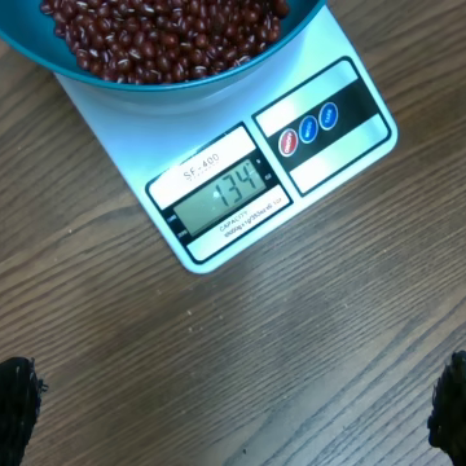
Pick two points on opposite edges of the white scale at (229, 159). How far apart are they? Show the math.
Actual size ≈ 15.2 cm
Edge pixels: (126, 179), (343, 34)
Apparent size = √((343 − 126)² + (179 − 34)²) = 261 px
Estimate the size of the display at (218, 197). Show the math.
Actual size ≈ 5.3 cm
Edge pixels: (182, 221), (258, 172)
Apparent size = √((258 − 182)² + (221 − 172)²) = 90 px
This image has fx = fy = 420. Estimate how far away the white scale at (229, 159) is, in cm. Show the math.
Depth = focal length × actual size ÷ apparent size = 420 × 15.2 ÷ 261 = 24.5 cm
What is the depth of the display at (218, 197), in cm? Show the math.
Depth = focal length × actual size ÷ apparent size = 420 × 5.3 ÷ 90 = 24.7 cm
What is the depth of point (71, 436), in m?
0.258
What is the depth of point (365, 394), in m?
0.270
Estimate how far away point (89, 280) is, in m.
0.258
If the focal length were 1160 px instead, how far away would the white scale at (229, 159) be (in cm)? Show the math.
Depth = focal length × actual size ÷ apparent size = 1160 × 15.2 ÷ 261 = 67.6 cm
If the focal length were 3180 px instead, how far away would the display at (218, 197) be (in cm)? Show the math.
Depth = focal length × actual size ÷ apparent size = 3180 × 5.3 ÷ 90 = 187.3 cm
